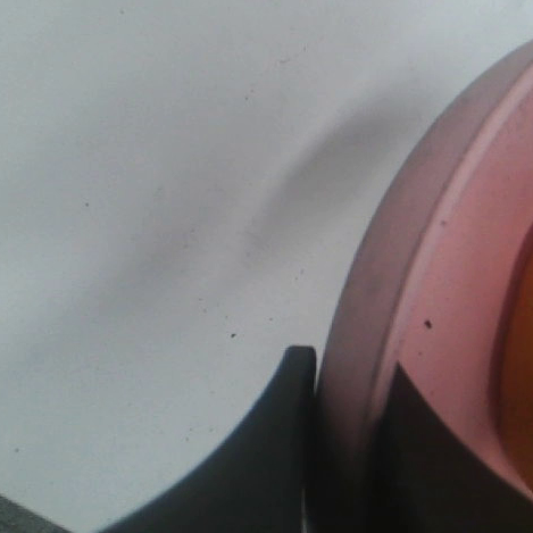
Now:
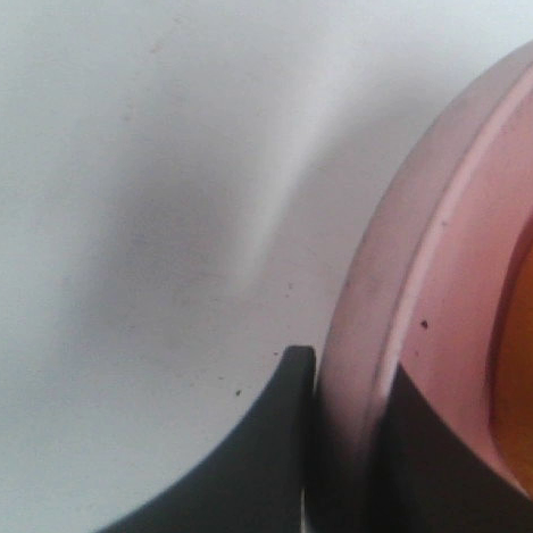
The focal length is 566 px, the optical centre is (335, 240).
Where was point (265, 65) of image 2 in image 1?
[346, 109]
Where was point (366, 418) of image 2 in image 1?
moved
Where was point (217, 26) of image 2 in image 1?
[327, 71]
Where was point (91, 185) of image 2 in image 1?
[205, 133]
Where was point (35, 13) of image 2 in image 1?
[225, 12]
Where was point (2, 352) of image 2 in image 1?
[98, 215]
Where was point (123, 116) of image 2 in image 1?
[245, 99]
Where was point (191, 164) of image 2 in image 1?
[272, 150]
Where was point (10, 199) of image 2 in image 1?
[154, 117]
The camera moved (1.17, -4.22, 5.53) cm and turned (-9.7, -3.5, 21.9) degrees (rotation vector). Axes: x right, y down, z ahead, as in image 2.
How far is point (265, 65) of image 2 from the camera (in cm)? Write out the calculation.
In image 1: (346, 109)
Lens distortion: small
With the camera's turn undone = (346, 109) rotated by (9.7, 3.5, -21.9) degrees = (310, 4)
Shift in y = 4 − 65 = -61 px
Pixels from centre = 4 − 240 = -236 px
Depth = (focal length × move down − pixels from centre × move ahead) / shift = (566 × (-4.22) − (-236) × 5.53) / (-61) = (-2388.52 − (-1305.08)) / (-61) = -1083.44 / (-61) = 17.8 cm
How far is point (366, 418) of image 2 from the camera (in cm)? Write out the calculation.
In image 1: it moved, so can't triangulate
Estimated depth ≈ 9.4 cm
